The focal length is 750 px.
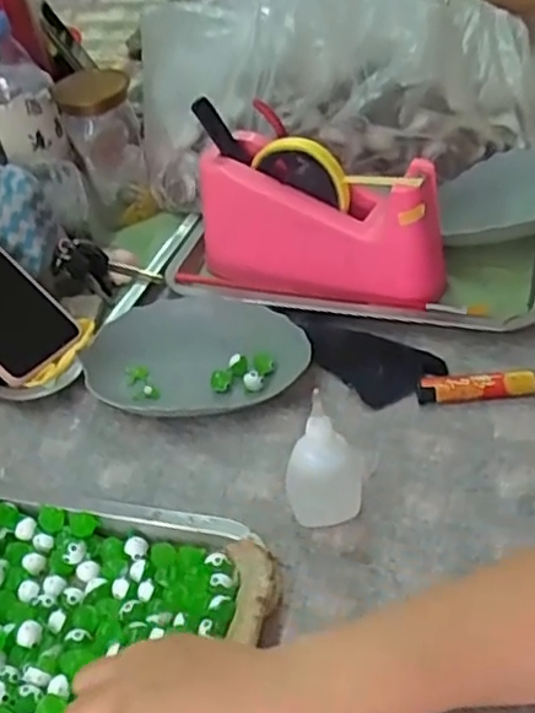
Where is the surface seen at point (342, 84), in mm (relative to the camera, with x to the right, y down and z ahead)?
(67, -246, 704)

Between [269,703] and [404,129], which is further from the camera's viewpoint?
[404,129]

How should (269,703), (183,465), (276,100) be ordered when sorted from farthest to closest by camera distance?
(276,100) > (183,465) > (269,703)

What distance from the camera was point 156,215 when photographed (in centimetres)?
73.6

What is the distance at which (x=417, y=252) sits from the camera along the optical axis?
0.567m

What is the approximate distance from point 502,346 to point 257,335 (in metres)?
0.178

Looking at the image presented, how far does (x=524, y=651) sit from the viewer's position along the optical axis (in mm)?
329

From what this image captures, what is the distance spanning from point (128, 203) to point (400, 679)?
1.740 feet

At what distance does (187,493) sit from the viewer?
48.0 cm

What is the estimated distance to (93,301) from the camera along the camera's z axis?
2.058 feet

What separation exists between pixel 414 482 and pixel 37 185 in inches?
14.76

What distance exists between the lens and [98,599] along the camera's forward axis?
416 mm

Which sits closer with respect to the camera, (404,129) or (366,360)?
(366,360)

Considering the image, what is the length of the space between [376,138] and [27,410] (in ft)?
1.221

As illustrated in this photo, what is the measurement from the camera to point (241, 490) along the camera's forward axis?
0.480 metres

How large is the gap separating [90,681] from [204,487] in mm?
172

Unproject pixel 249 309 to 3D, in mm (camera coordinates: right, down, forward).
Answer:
(-14, -35, 578)

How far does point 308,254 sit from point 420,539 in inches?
9.71

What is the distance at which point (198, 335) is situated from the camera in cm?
57.2

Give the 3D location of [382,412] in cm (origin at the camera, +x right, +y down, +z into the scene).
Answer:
(7.9, 4.0, 52.3)

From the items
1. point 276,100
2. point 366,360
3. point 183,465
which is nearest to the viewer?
point 183,465

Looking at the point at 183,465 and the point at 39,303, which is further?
the point at 39,303

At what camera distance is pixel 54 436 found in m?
0.533
